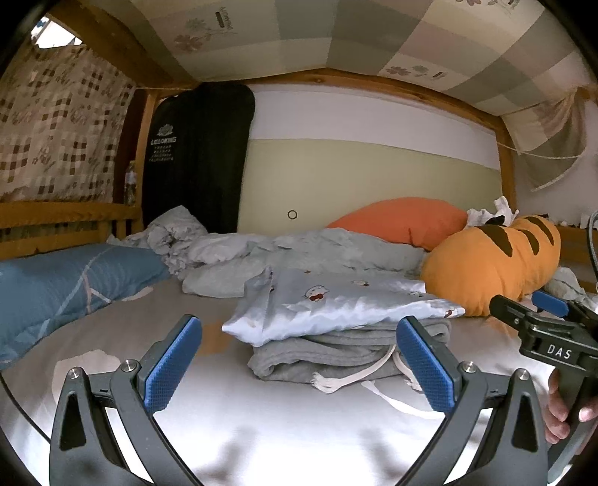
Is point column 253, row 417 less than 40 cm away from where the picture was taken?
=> yes
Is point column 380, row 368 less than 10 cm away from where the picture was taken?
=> no
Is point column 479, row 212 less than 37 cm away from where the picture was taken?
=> no
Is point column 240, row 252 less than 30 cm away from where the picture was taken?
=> no
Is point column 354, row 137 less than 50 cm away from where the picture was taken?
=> no
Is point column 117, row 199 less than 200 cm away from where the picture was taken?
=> yes
